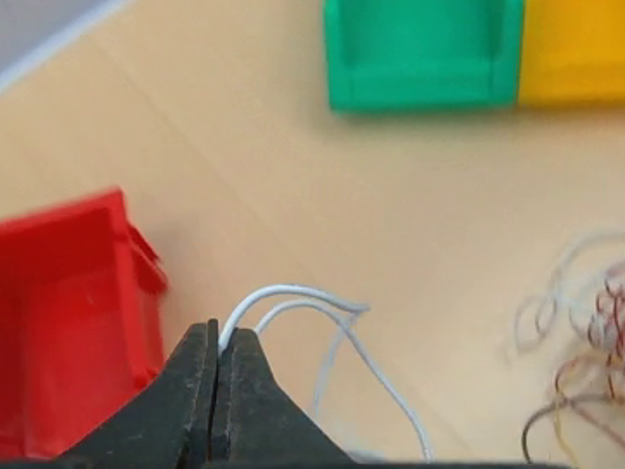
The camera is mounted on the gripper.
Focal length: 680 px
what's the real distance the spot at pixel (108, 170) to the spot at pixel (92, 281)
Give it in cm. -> 9.4
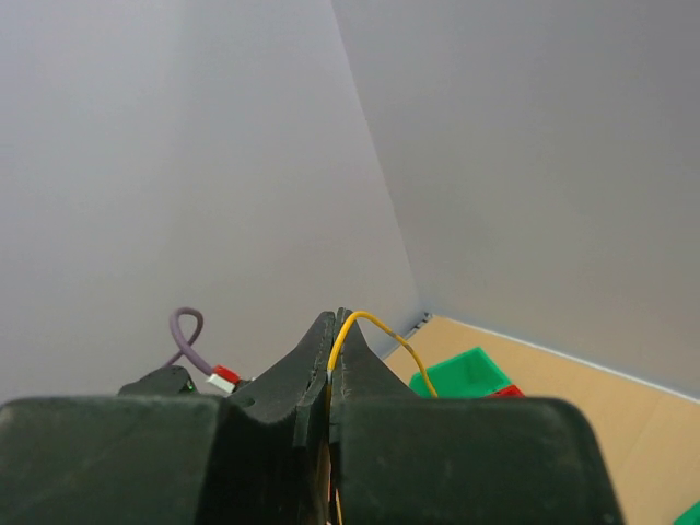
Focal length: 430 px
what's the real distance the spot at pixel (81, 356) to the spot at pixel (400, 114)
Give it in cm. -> 70.4
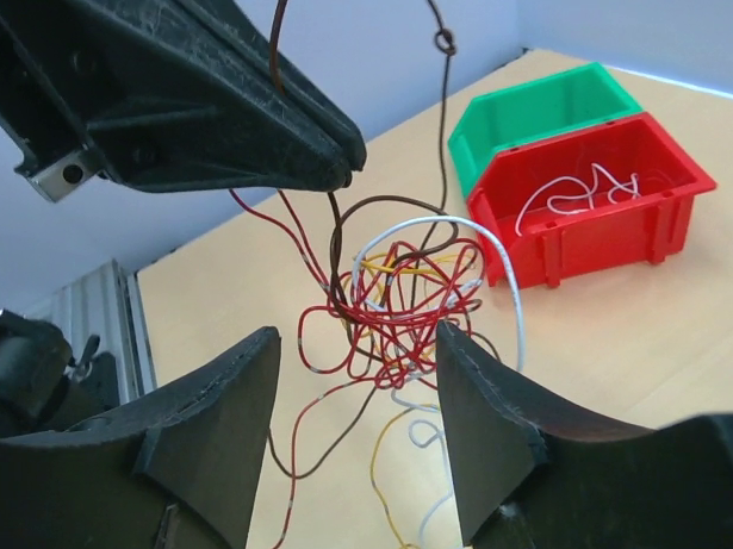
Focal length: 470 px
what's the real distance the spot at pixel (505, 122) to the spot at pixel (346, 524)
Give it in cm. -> 45.3
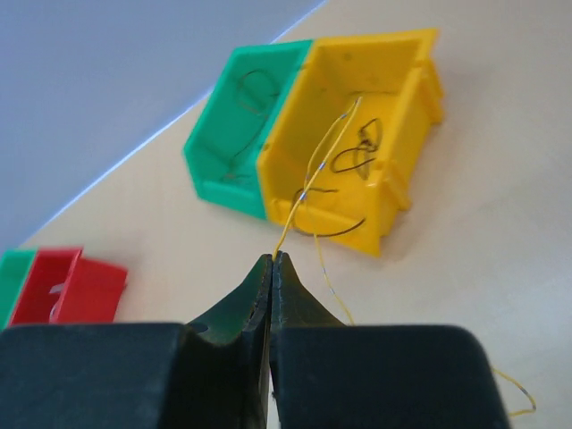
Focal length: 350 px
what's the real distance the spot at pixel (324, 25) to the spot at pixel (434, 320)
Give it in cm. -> 40.0
